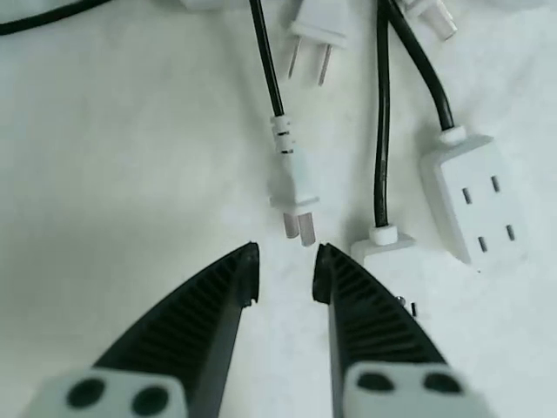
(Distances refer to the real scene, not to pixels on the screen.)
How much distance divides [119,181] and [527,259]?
18.6cm

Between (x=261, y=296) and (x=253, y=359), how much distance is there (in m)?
0.032

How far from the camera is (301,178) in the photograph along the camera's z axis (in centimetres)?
16.9

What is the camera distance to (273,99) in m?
0.157

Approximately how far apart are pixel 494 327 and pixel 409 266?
6.5cm

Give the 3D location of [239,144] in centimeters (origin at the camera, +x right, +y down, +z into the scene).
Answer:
(-1.5, -2.5, 17.0)

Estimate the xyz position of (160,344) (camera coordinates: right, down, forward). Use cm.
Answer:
(-2.5, 3.1, 8.8)

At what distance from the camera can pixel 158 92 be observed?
0.164 m

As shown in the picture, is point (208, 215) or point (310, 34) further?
point (208, 215)

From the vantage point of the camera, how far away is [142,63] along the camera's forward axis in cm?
16.2

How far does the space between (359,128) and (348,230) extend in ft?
0.148

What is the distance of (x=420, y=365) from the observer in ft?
0.263

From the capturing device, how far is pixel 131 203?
0.174 meters

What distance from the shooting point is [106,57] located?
16.1 cm

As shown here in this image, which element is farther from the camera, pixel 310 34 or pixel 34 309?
pixel 34 309

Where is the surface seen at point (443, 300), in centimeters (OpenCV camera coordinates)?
(7.9, 4.5, 18.6)

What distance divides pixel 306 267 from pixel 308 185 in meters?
0.039

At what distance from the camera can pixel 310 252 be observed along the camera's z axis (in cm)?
18.0

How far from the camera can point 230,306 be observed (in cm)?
10.7

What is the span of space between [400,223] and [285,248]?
0.174 ft
